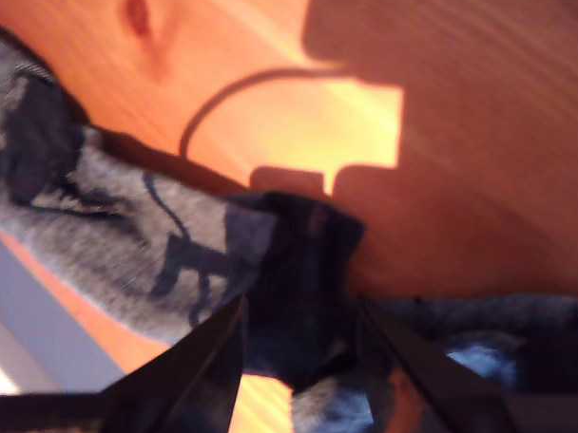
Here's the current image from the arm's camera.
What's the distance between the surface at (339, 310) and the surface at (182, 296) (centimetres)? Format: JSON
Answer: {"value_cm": 5.9}
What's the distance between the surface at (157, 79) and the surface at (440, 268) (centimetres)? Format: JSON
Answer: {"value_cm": 12.8}
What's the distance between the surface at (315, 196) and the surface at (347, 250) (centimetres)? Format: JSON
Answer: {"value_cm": 2.4}
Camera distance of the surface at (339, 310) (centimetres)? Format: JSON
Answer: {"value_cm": 13.9}
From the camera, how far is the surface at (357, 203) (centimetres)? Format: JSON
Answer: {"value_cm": 14.8}
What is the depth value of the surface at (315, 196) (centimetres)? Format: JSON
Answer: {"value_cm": 15.5}
